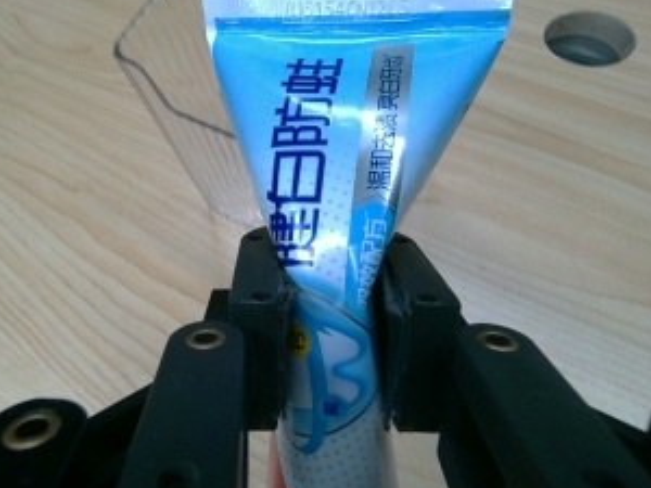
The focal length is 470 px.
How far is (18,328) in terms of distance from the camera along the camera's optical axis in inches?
9.09

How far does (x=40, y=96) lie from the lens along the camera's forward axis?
313 mm

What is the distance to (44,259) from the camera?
25.0cm

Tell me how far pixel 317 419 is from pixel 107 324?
17.9 centimetres

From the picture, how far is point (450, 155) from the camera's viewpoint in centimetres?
26.4

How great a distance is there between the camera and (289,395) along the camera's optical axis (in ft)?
0.29

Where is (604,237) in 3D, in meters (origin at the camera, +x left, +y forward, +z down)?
(-0.131, 0.235, -0.003)

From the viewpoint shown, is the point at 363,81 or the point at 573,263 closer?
the point at 363,81

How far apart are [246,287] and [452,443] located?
41mm

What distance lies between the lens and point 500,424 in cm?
6.0

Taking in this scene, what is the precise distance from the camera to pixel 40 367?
220 mm

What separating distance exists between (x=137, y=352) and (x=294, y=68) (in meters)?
0.18

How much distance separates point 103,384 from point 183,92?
14.2 centimetres

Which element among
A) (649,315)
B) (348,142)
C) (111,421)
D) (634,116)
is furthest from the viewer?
(634,116)

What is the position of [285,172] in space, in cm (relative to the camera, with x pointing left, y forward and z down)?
(0.7, 8.5, -1.3)

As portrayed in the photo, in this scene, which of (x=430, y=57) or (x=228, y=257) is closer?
(x=430, y=57)

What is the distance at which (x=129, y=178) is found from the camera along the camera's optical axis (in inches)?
10.71
